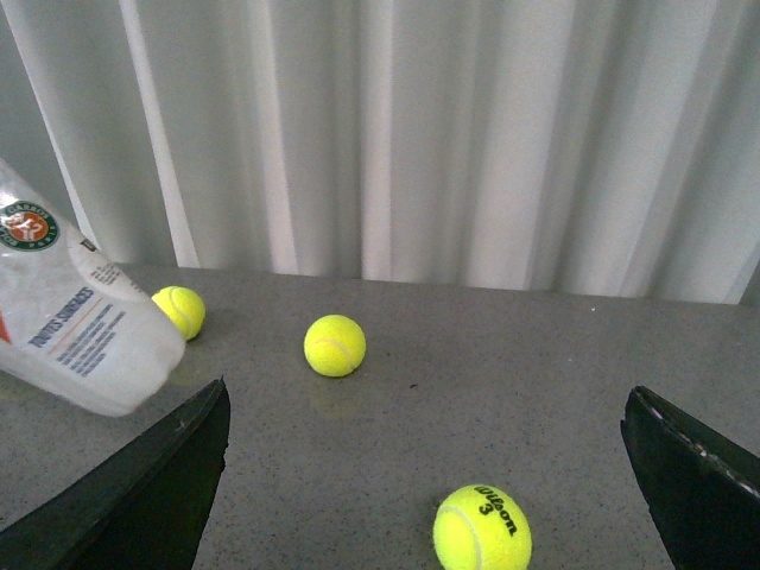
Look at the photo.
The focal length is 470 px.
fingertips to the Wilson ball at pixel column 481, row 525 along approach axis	10.9 cm.
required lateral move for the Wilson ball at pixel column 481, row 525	Right.
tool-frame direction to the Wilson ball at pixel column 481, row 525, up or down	Down.
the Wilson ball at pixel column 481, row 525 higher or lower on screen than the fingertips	Lower.
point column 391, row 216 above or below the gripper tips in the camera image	Above.
